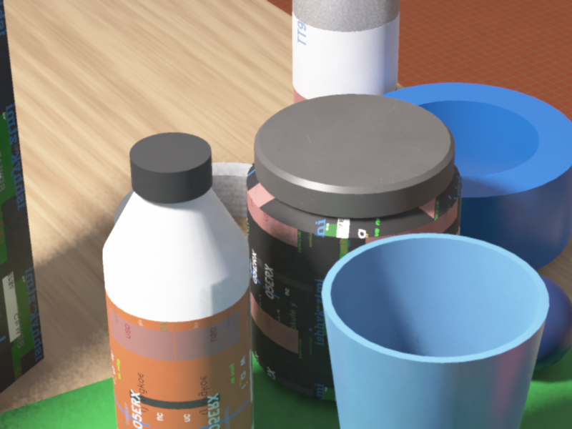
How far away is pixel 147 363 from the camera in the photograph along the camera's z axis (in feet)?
1.95

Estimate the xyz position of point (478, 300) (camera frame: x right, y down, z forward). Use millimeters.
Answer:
(73, 32, 593)

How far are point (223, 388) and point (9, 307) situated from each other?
0.12 meters

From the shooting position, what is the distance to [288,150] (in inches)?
25.14

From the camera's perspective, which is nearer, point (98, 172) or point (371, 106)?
point (371, 106)

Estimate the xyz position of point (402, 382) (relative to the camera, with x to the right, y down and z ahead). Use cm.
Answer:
(3.9, 5.7, 53.3)

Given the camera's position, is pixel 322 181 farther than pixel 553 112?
No

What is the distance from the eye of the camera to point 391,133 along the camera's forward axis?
65.0 cm

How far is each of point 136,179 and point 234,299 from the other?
0.06m

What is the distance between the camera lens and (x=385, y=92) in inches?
31.98

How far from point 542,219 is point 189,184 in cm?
23.4

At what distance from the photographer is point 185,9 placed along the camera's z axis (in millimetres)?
1022

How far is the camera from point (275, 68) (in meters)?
0.95

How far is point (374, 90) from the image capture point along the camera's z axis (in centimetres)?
80.6

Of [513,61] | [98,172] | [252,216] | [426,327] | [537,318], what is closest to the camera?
[537,318]

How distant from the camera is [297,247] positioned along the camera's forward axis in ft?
2.07

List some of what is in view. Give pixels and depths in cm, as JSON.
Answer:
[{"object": "bottle", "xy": [179, 295], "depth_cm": 57.5}]

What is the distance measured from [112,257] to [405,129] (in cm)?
14.2
